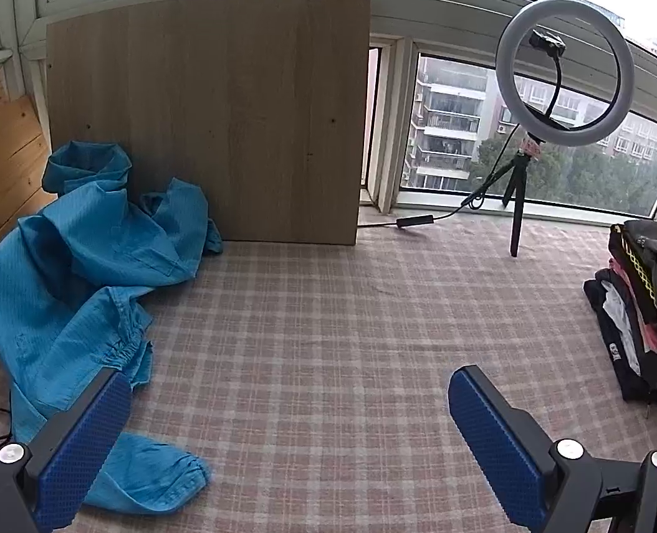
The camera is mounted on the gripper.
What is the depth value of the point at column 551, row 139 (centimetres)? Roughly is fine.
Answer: 54 cm
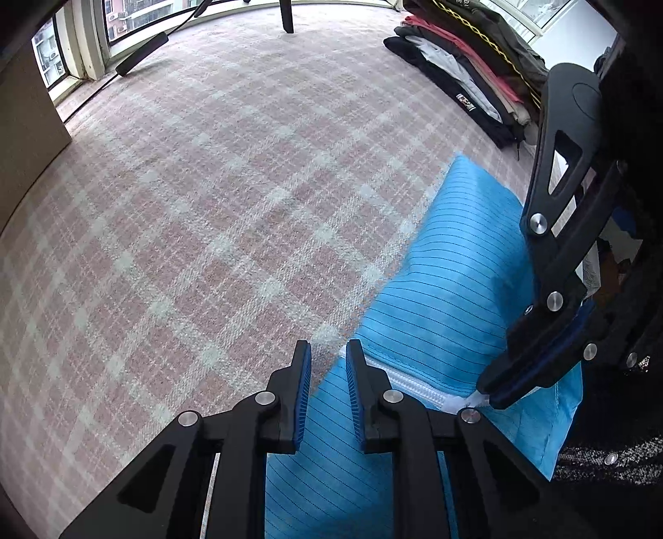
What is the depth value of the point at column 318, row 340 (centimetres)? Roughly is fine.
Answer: 34 cm
